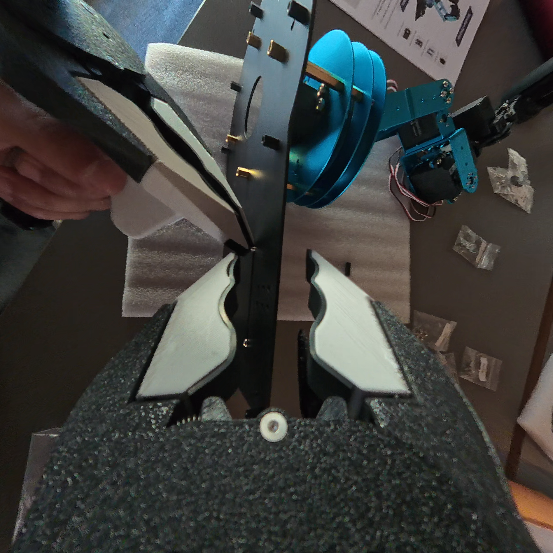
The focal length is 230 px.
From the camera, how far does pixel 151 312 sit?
223 mm

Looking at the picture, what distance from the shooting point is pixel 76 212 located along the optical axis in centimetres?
16.3

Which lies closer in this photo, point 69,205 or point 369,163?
point 69,205

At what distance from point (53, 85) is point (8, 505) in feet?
1.012

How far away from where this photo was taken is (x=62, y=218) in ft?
0.525

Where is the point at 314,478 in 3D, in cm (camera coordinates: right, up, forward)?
(0.7, -3.8, 4.4)

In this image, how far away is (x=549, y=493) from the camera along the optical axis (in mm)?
315

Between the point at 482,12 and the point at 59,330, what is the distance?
0.677 meters

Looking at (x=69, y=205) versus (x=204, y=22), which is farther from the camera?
(x=204, y=22)

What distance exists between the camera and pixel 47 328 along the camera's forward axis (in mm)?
206

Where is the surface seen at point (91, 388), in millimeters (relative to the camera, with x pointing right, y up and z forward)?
(-50, -30, 64)

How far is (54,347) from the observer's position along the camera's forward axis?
0.206 m

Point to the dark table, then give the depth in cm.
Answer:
[481,299], 31.3 cm

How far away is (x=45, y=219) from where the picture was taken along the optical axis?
15.5 centimetres

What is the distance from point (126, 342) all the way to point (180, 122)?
19.0cm

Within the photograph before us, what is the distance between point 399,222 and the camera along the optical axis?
0.290m

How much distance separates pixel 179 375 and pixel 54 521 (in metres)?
0.032

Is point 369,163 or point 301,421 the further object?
point 369,163
